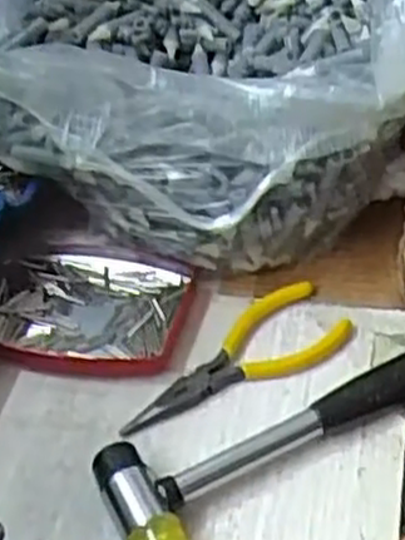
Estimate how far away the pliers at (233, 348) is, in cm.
44.5
